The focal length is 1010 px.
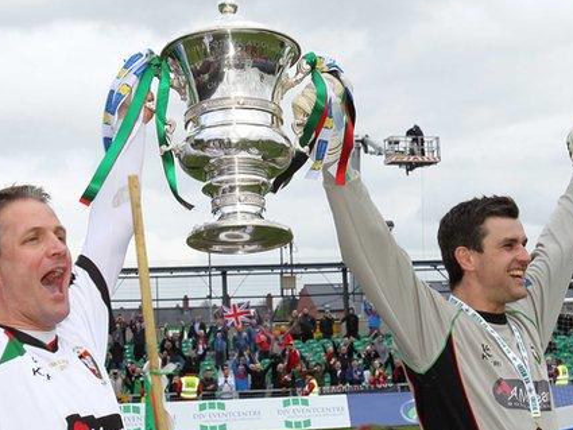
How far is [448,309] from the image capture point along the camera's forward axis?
378 cm

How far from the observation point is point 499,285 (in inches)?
153

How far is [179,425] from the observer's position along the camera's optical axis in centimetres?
1972

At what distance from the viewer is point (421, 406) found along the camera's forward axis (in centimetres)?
372

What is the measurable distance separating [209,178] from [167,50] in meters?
0.50

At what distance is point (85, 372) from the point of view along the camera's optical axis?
2.76m

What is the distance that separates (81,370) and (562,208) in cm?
271

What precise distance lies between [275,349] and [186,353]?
225 cm

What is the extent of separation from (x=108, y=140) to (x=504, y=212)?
1.59m

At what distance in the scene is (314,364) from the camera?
2548 cm

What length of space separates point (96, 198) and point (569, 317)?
33.7ft

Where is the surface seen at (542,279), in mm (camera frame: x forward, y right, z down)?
(4410, 1097, 278)

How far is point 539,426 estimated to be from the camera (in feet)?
12.0

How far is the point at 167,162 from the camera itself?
3721 millimetres

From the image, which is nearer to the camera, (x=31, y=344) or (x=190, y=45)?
(x=31, y=344)

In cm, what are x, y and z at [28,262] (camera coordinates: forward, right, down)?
(274, -70, 13)

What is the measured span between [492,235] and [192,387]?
17.9 m

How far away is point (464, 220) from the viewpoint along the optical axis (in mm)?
4111

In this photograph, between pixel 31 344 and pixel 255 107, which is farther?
pixel 255 107

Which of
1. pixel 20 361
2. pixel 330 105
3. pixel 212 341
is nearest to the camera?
pixel 20 361

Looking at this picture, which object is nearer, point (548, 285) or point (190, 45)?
point (190, 45)

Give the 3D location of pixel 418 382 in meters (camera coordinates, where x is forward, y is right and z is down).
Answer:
(3.71, 0.48, 0.61)

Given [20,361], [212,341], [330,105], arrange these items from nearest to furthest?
[20,361] → [330,105] → [212,341]
